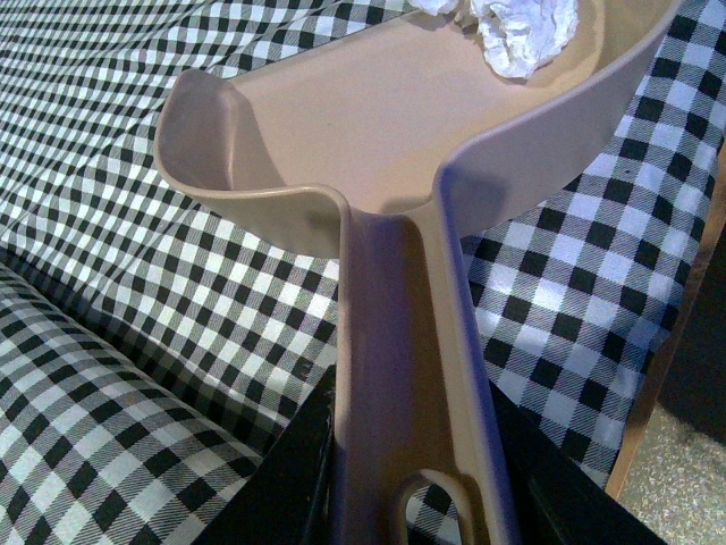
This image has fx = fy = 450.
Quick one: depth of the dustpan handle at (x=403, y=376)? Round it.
Roughly 10 cm.

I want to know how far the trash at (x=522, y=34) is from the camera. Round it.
20 cm.

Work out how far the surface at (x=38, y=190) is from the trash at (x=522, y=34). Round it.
I get 39 cm.

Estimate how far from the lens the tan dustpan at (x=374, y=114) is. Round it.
Roughly 22 cm from the viewpoint.

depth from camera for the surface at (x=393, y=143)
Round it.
That's 21 cm.

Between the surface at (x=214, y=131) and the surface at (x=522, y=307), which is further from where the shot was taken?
The surface at (x=214, y=131) is more distant.

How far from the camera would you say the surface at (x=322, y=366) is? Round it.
The depth is 22 cm.

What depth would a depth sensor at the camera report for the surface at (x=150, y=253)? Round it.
Its depth is about 29 cm.

